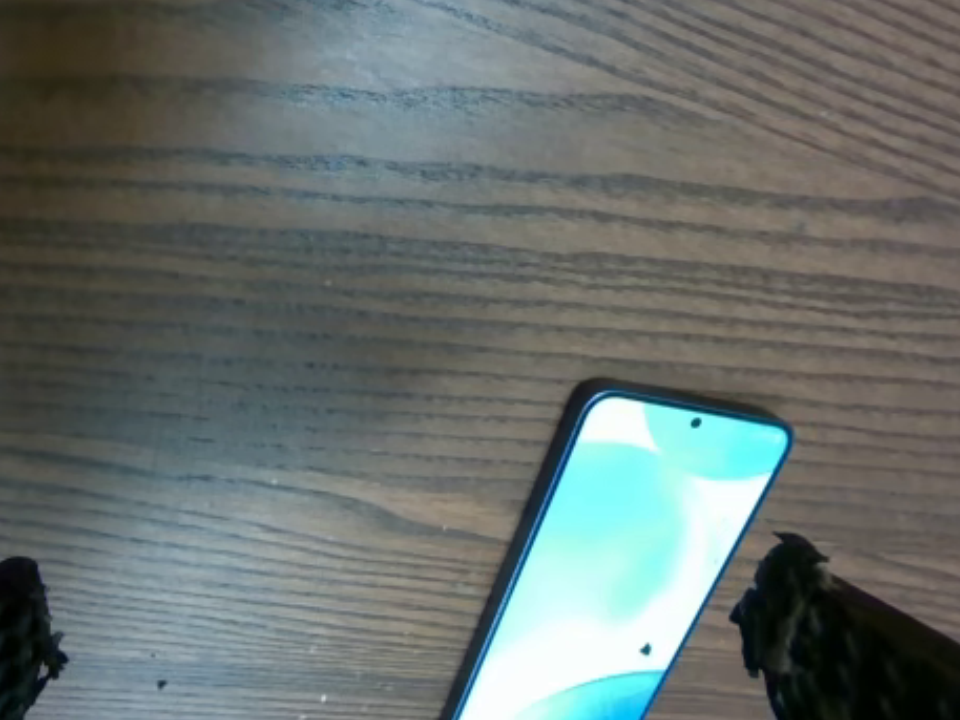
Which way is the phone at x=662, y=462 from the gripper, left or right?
Right.
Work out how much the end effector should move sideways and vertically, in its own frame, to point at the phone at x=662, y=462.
Right 8.5 cm; down 4.6 cm.
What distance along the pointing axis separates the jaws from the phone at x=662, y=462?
~9.9 cm.
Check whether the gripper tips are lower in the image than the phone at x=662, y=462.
Yes.
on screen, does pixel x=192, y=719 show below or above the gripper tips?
Below.
